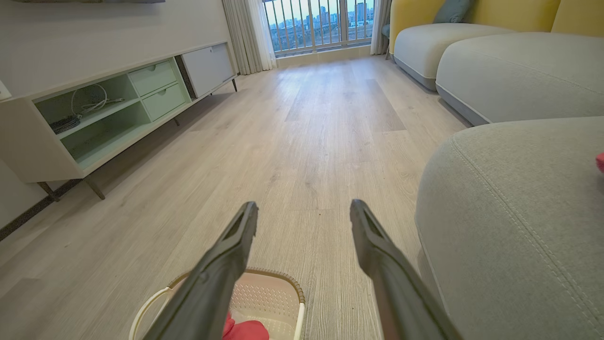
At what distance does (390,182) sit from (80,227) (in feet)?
4.40

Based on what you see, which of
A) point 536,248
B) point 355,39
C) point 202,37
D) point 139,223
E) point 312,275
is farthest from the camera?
point 355,39

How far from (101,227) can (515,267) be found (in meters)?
1.31

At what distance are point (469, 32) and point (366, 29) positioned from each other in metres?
2.53

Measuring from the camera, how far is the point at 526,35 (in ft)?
3.67

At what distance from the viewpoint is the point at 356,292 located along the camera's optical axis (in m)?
0.59

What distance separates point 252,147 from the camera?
1.42 meters

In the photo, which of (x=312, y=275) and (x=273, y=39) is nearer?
(x=312, y=275)

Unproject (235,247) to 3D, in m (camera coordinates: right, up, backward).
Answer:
(-0.026, -0.030, -0.092)

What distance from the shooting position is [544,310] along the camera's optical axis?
0.21 m

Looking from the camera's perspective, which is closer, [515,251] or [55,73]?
[515,251]

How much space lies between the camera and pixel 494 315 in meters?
0.27

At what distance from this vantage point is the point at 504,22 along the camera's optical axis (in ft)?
5.39

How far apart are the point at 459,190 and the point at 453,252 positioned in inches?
4.00

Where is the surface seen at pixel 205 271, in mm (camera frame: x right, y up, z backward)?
(-33, -34, -80)

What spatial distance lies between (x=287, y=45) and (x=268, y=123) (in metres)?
2.69

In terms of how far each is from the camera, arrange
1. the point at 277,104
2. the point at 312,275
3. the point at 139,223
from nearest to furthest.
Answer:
the point at 312,275 < the point at 139,223 < the point at 277,104

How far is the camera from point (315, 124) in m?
1.56

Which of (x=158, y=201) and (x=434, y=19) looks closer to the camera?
(x=158, y=201)

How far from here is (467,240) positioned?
0.34 metres

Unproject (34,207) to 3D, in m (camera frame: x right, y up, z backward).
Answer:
(-1.402, -0.191, -1.186)

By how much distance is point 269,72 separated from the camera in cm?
359.9

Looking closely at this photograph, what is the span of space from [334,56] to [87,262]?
3753 mm
